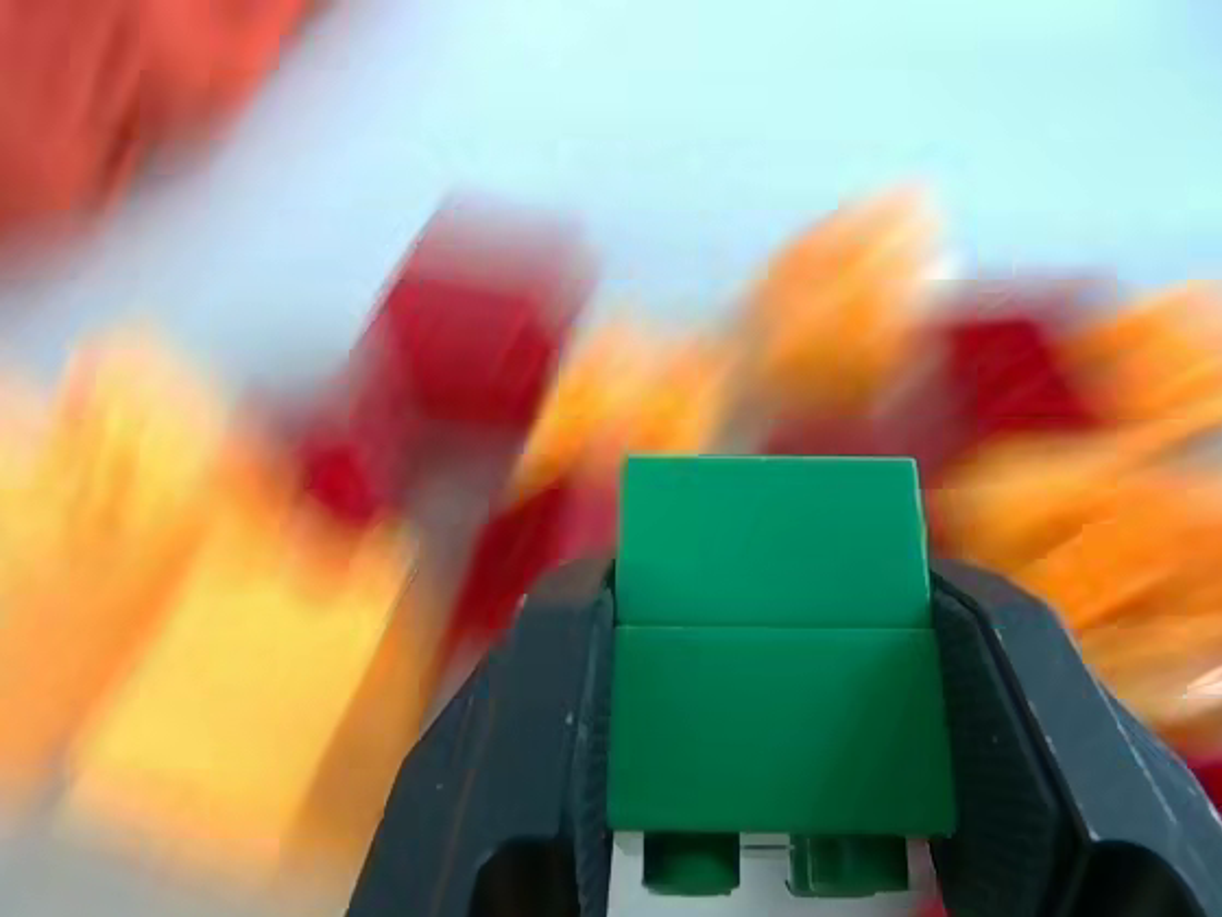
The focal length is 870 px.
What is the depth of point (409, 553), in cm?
15.0
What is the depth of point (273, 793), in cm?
11.0
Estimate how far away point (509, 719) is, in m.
0.065
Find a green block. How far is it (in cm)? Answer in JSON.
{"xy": [773, 688], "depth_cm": 8.0}
